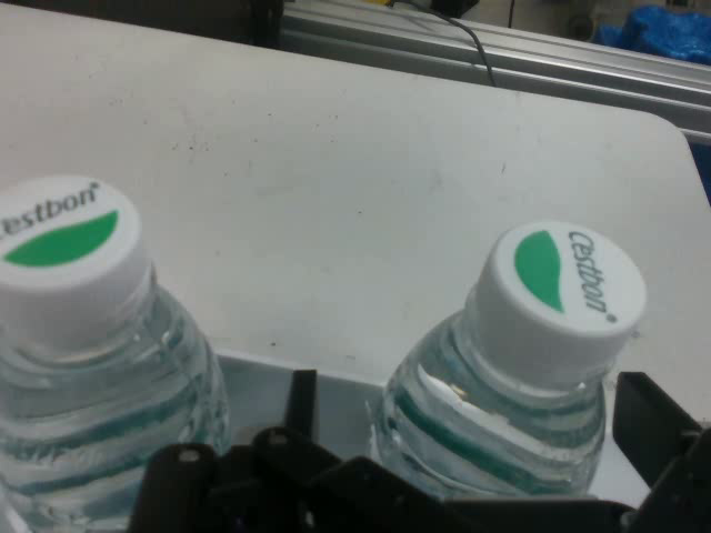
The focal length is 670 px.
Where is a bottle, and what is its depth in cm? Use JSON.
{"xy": [492, 410], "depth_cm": 15.0}
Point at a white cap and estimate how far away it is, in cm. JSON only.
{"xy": [74, 261], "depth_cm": 11.8}
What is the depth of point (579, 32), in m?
1.980
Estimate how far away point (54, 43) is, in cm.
49.0
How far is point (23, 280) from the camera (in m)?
0.115
